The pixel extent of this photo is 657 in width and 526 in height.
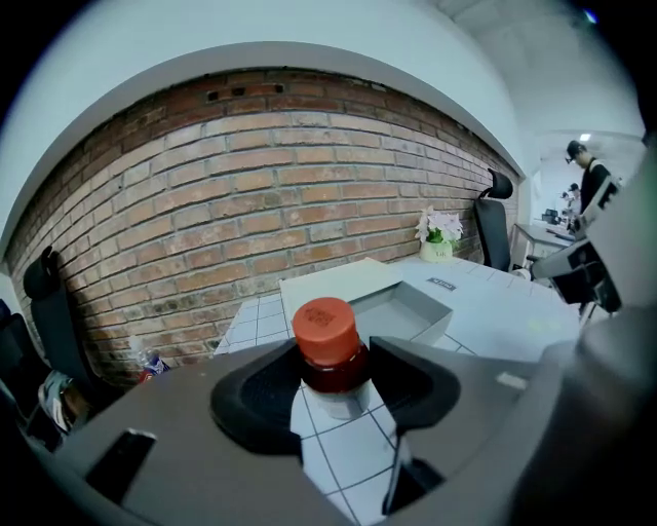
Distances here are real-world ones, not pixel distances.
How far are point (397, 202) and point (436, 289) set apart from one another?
1.126ft

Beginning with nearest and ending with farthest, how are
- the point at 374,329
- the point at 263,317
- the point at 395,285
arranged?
the point at 374,329 < the point at 395,285 < the point at 263,317

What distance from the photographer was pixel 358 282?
31.6 cm

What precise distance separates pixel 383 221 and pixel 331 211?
0.204 metres

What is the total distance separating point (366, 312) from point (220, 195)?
46.8 centimetres

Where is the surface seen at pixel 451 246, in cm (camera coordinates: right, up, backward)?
(46.2, 6.1, -50.4)

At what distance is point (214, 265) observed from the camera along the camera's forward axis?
382mm

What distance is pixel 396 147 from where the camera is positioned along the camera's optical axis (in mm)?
479

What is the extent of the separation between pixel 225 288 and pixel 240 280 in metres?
0.054

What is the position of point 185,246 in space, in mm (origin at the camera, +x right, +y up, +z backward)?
(-404, 45, -339)

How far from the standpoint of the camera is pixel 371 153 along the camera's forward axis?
0.454 meters

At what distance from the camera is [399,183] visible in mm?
520

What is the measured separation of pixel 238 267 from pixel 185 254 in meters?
0.164

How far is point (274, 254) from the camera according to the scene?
43.5 centimetres

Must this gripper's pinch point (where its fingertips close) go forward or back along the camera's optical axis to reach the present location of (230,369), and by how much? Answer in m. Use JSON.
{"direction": "back", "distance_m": 0.063}

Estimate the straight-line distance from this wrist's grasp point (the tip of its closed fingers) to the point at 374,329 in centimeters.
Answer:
19.6

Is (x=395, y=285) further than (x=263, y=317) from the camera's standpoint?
No

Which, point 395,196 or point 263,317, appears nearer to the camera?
point 263,317

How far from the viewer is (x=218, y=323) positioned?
42.1 cm

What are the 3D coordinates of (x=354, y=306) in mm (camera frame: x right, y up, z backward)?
(49, -89, -299)

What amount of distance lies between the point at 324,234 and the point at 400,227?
31.3cm

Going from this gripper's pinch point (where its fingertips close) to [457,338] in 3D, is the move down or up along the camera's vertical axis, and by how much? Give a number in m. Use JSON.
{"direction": "down", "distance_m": 0.082}

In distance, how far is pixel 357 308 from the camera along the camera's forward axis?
12.01 inches

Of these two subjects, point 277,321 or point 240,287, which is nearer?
point 277,321

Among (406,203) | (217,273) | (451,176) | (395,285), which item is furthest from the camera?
(451,176)

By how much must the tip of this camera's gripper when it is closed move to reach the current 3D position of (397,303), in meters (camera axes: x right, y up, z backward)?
(0.143, -0.039, -0.214)

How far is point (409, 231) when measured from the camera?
1.935 feet
